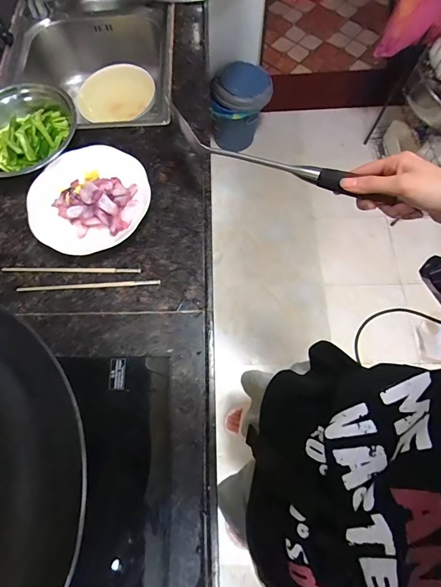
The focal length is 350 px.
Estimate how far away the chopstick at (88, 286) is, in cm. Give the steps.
Edge pixels: (16, 289), (160, 282)
Real span ≈ 23.9 cm
Span in pixels = sqrt((160 - 16)^2 + (289 - 282)^2) = 144 px
Distance from the camera = focal length * real span / span in pixels = 350 * 23.9 / 144 = 58.1 cm
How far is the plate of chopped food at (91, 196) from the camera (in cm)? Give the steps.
Edge pixels: (26, 198), (151, 198)
Real span ≈ 21.9 cm
Span in pixels = 151 - 26 = 125 px
Distance from the camera = focal length * real span / span in pixels = 350 * 21.9 / 125 = 61.3 cm
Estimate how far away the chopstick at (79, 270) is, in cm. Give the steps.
Edge pixels: (1, 269), (141, 271)
Real span ≈ 23.6 cm
Span in pixels = sqrt((141 - 1)^2 + (271 - 269)^2) = 140 px
Distance from the camera = focal length * real span / span in pixels = 350 * 23.6 / 140 = 59.0 cm
